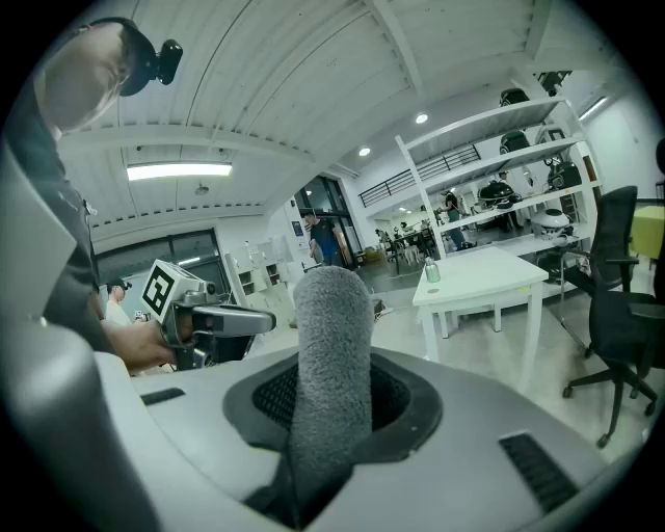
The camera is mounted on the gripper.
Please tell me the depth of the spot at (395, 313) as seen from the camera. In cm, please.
215.7 cm or so.
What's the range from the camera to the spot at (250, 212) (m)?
Roughly 3.278 m.
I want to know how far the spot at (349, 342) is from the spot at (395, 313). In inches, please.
92.6 in or so.
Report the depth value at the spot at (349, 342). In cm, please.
Its depth is about 6.9 cm.
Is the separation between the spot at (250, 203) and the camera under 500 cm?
Yes.
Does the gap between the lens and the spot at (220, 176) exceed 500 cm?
No.
